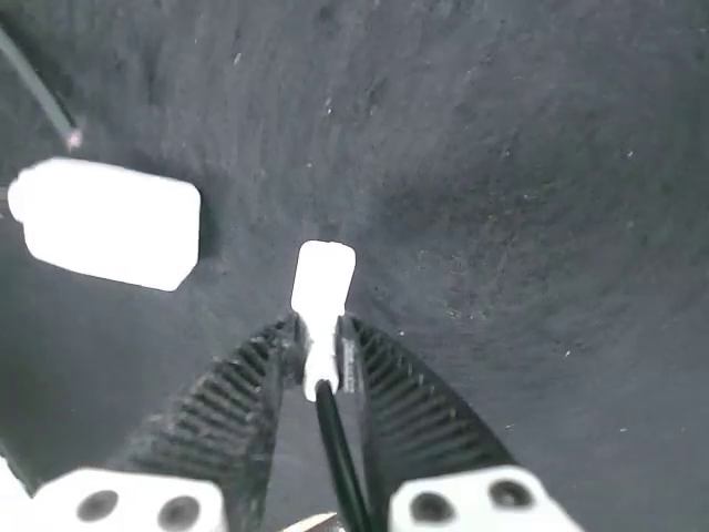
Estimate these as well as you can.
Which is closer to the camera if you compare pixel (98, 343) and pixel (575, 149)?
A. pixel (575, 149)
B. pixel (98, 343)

A

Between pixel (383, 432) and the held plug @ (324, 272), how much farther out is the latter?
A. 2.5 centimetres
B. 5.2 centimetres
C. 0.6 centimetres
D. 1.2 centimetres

B

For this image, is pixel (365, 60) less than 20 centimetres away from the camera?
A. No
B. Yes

B

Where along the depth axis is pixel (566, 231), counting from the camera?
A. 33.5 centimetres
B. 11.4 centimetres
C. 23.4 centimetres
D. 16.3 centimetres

D

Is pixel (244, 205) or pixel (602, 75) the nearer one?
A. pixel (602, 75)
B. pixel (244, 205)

A

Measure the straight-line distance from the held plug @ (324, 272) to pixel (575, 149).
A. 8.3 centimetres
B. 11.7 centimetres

A

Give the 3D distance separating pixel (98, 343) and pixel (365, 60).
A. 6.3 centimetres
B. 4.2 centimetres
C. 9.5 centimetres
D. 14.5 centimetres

D

